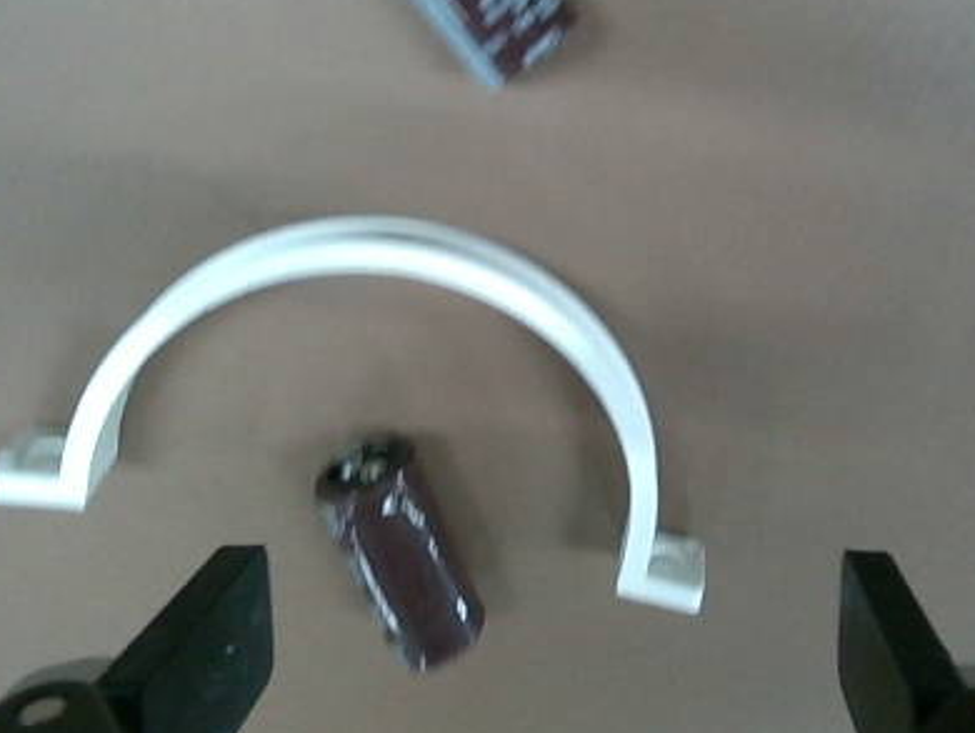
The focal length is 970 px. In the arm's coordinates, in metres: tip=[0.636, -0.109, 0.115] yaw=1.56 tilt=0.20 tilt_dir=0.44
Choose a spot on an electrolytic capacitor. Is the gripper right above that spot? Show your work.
Electrolytic capacitor: pixel (403, 554)
Where the gripper would land: (541, 342)
Error right in the image ≈ -0.040 m
Error up in the image ≈ -0.052 m
Image right, in the arm's axes = (cos(yaw), sin(yaw)) = (cos(1.56), sin(1.56)) = (0.011, 1.000)
Image up, in the arm's axes = (-sin(yaw), cos(yaw)) = (-1.000, 0.011)
Move = error right × image right + error up × image up = -0.040 × (0.011, 1.000) + (-0.052) × (-1.000, 0.011) = (0.052, -0.041) m
Goal = tip + move = (0.636, -0.109) + (0.052, -0.041) = (0.688, -0.150) m
Length of the move = √(0.052² + (-0.041)²) = 0.066 m
Lined up (within 0.02 m)? 0.066 ≥ 0.02, so no
